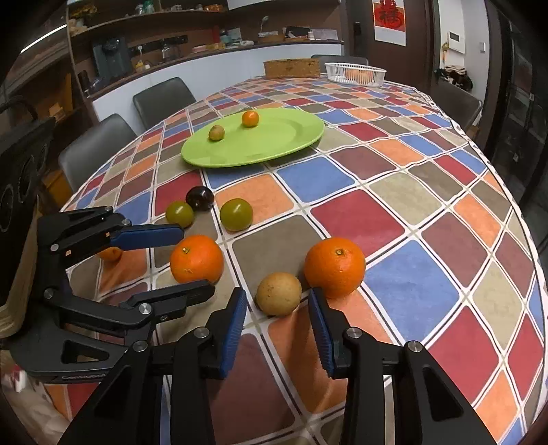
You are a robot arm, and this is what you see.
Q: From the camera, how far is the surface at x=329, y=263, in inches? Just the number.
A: 4.7
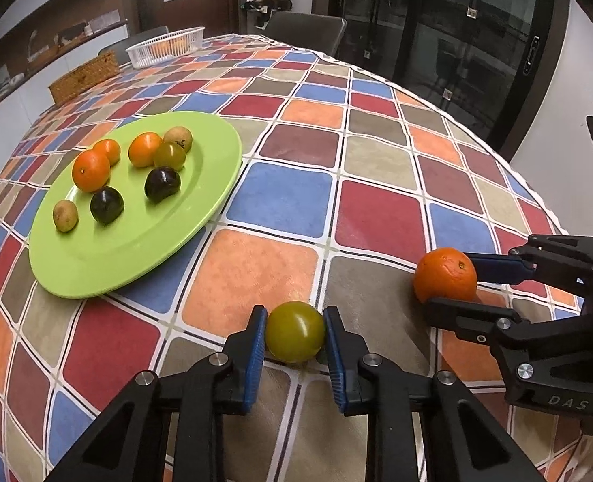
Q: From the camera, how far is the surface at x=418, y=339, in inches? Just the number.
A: 4.9
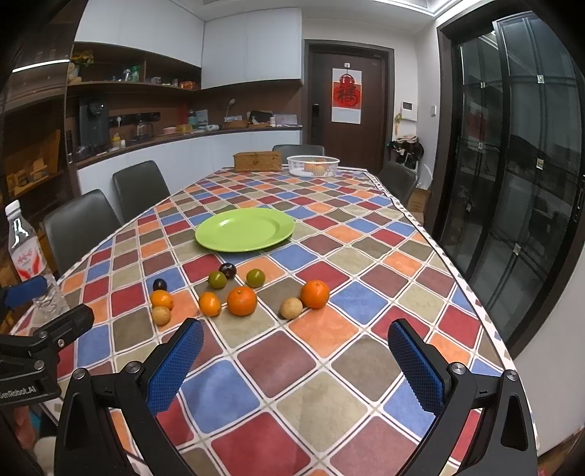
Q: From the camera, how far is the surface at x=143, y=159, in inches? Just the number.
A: 43.5
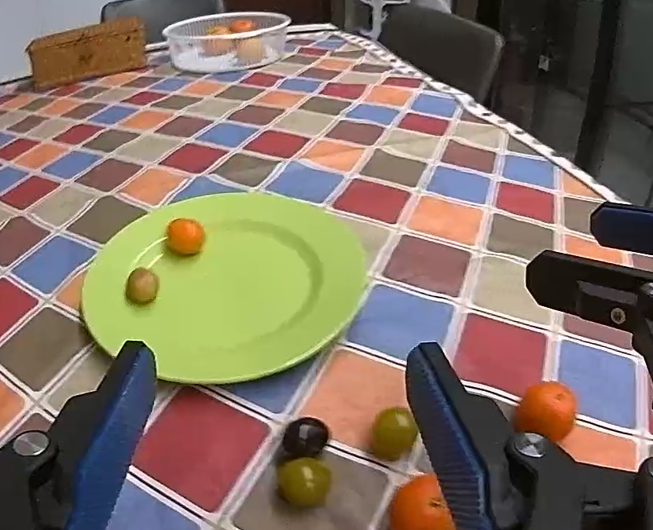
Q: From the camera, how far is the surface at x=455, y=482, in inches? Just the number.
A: 3.5
